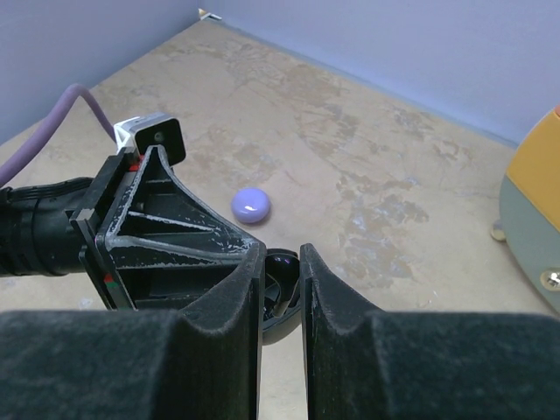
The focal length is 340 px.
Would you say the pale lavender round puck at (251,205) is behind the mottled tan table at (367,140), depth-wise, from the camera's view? Nope.
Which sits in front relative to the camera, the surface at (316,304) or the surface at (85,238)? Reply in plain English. The surface at (316,304), I think.
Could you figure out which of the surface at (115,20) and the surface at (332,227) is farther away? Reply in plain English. The surface at (115,20), I'd say.
